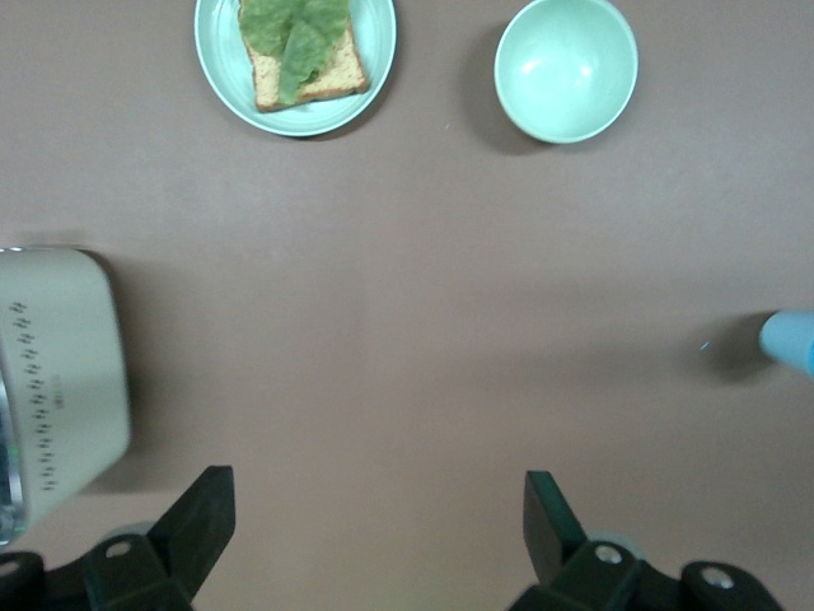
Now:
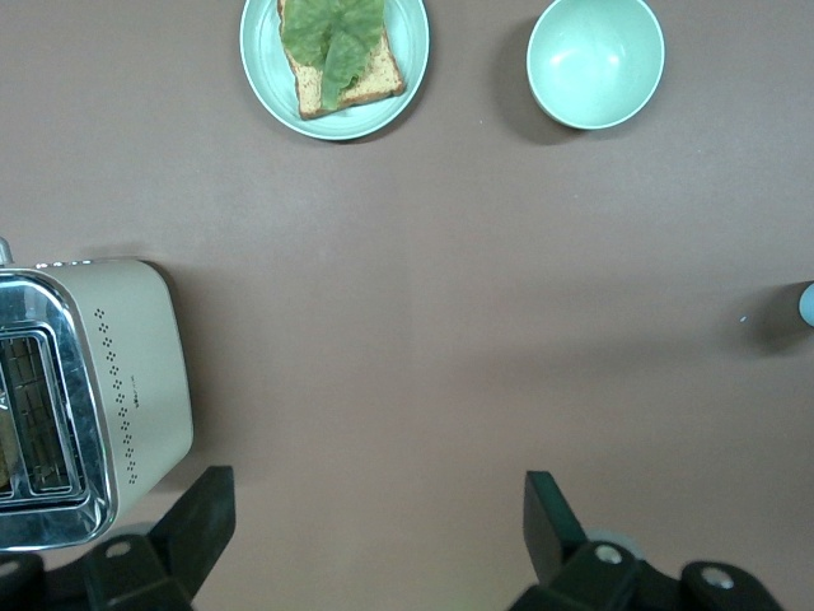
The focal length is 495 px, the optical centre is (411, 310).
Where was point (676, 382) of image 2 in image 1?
[633, 406]
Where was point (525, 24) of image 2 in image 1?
[497, 28]
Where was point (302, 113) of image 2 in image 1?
[258, 106]
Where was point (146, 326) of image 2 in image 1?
[78, 322]
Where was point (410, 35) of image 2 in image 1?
[377, 30]
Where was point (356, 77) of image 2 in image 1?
[317, 70]
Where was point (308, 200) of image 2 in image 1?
[262, 197]
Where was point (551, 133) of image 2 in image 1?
[519, 143]
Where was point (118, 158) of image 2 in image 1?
[61, 140]
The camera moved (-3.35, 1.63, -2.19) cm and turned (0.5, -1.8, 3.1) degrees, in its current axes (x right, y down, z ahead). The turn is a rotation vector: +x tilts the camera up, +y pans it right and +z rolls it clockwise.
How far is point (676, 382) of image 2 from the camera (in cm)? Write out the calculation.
Match in image 1: (633, 406)
Lens distortion: small
With the camera's turn undone = (633, 406) rotated by (-0.5, 1.8, -3.1) degrees = (657, 399)
Shift in x = 657 - 676 = -19 px
Pixels from centre = 657 - 411 = 246 px
Depth = (focal length × move right - pixels from centre × move ahead) / shift = (495 × (-3.35) - 246 × (-2.19)) / (-19) = (-1658.25 - (-538.74)) / (-19) = -1119.51 / (-19) = 58.9 cm
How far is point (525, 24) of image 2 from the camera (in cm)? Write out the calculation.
Match in image 1: (497, 28)
Lens distortion: small
With the camera's turn undone = (497, 28) rotated by (-0.5, 1.8, -3.1) degrees = (497, 28)
Shift in x = 497 - 525 = -28 px
Pixels from centre = 497 - 411 = 86 px
Depth = (focal length × move right - pixels from centre × move ahead) / shift = (495 × (-3.35) - 86 × (-2.19)) / (-28) = (-1658.25 - (-188.34)) / (-28) = -1469.91 / (-28) = 52.5 cm
